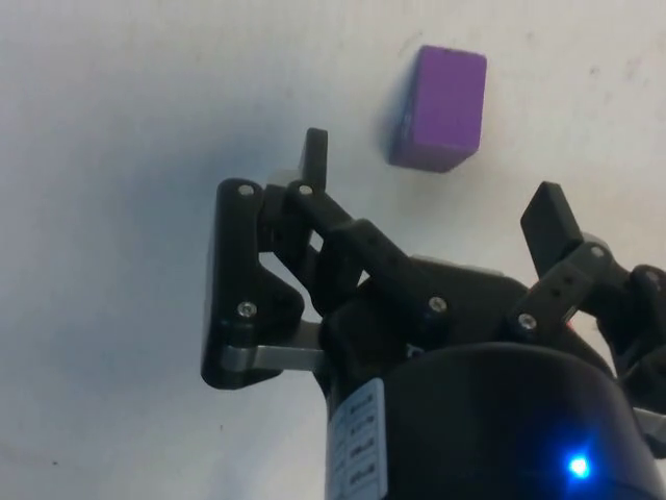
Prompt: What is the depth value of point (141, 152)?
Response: 29.4 cm.

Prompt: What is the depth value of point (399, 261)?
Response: 15.1 cm.

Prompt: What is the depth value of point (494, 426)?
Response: 10.7 cm.

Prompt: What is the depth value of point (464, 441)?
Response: 10.5 cm.

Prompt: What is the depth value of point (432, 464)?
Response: 10.4 cm.

